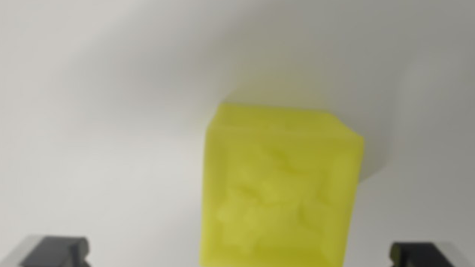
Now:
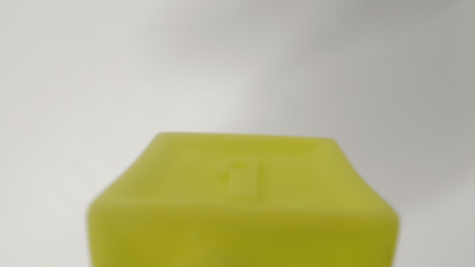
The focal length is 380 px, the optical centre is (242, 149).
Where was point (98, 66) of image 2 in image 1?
[32, 83]
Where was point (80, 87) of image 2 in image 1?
[2, 115]
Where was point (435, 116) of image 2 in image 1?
out of view
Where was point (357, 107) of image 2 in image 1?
[446, 166]
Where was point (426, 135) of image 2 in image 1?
out of view
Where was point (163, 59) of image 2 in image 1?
[140, 76]
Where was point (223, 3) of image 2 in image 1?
out of view
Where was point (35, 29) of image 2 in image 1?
out of view
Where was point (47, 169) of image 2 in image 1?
out of view
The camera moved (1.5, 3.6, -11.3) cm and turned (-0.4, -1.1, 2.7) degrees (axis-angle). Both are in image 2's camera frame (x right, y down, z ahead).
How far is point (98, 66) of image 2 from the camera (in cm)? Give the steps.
Match in image 1: (32, 83)
Lens distortion: small
With the camera's turn undone = (32, 83) rotated by (0.4, 1.1, -2.7) degrees = (38, 91)
Parallax in x = 38 - 98 = -60 px
Pixels from centre = 38 - 242 = -204 px
Depth = (focal length × move right - pixels from centre × move ahead) / parallax = (380 × 1.5 - (-204) × (-11.3)) / (-60) = (570 - 2305.2) / (-60) = -1735.2 / (-60) = 28.9 cm
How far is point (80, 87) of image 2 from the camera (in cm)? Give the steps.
Match in image 1: (2, 115)
Lens distortion: small
With the camera's turn undone = (2, 115) rotated by (0.4, 1.1, -2.7) degrees = (11, 124)
Parallax in x = 11 - 80 = -69 px
Pixels from centre = 11 - 242 = -231 px
Depth = (focal length × move right - pixels from centre × move ahead) / parallax = (380 × 1.5 - (-231) × (-11.3)) / (-69) = (570 - 2610.3) / (-69) = -2040.3 / (-69) = 29.6 cm
